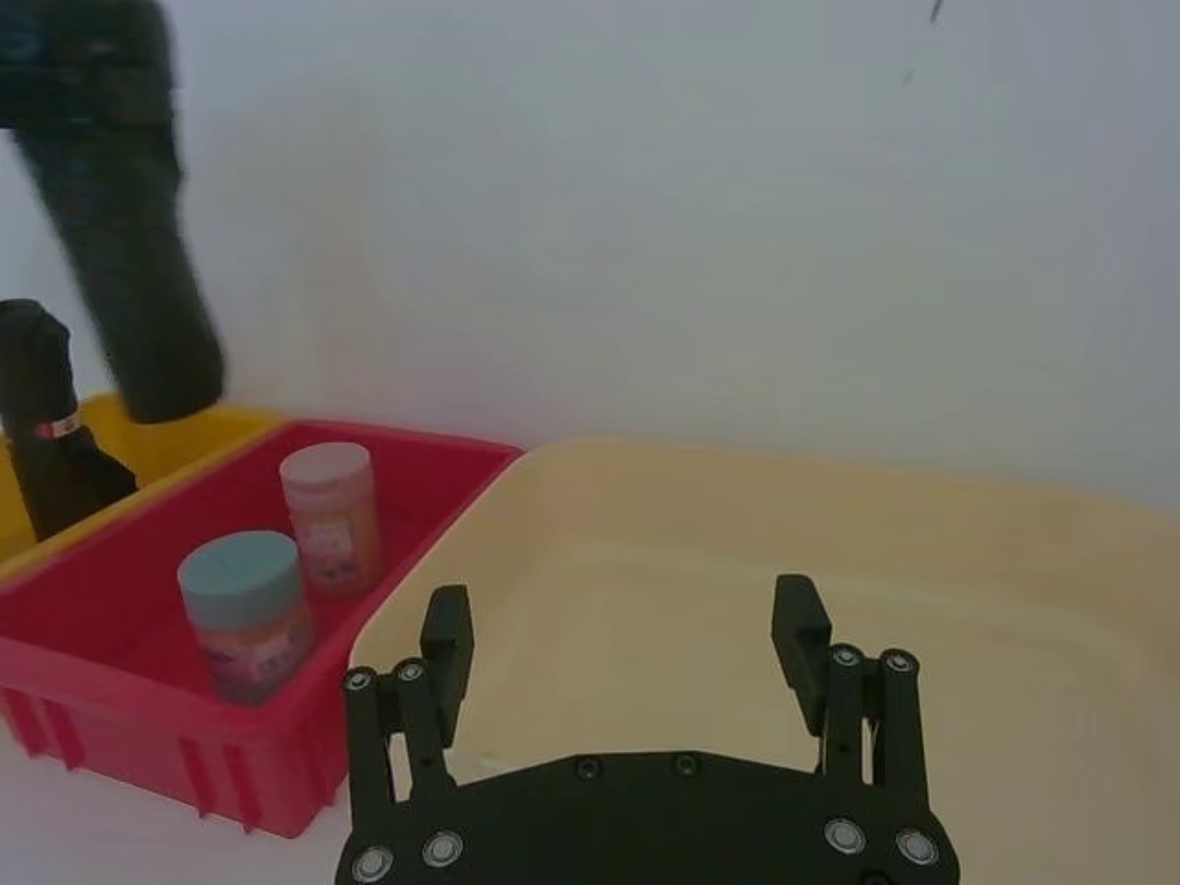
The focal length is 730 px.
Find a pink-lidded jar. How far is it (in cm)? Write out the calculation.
Position in the image: (329, 489)
Opposite edges: (323, 445), (340, 593)
Size in the image = √((340 - 323)² + (593 - 445)²) = 149 px
Actual size ≈ 8.7 cm
Depth = focal length · actual size / size in the image = 730 · 8.7 / 149 = 42.6 cm
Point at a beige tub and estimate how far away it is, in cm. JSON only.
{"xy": [620, 563], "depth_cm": 45.7}
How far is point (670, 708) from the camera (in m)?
0.356
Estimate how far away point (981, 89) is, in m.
0.333
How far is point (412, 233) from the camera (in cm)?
45.1
